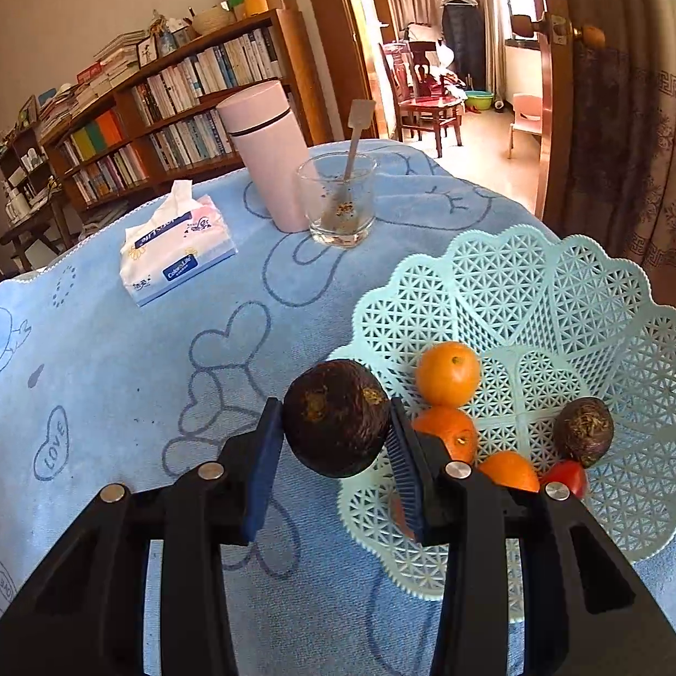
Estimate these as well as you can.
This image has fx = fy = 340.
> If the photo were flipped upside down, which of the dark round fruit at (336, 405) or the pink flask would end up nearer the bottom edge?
The pink flask.
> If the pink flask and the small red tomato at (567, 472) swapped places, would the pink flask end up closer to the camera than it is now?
Yes.
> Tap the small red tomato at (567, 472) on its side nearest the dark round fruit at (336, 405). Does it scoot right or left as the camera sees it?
Right.
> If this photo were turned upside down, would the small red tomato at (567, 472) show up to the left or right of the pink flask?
Left.
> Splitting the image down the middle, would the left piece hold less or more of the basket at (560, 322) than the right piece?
Less.
